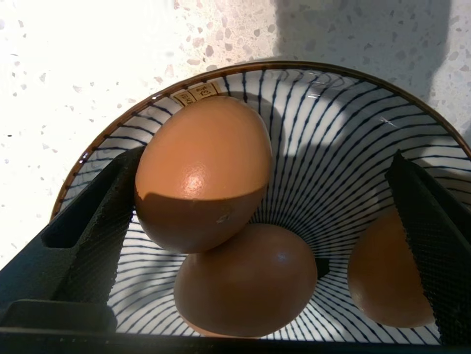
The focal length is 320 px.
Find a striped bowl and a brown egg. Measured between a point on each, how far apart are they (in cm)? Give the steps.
Striped bowl: at (342, 118), depth ≈ 13.1 cm
Brown egg: at (259, 256), depth ≈ 11.7 cm
Gap in the image plane ≈ 6.4 cm
Depth gap = 13.1 − 11.7 = 1.4 cm
Straight-line distance = √(gap in the image plane² + depth gap²) = √(6.4² + 1.4²) = 6.6 cm
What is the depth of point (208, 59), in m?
0.125
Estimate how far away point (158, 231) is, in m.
0.102
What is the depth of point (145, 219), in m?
0.102
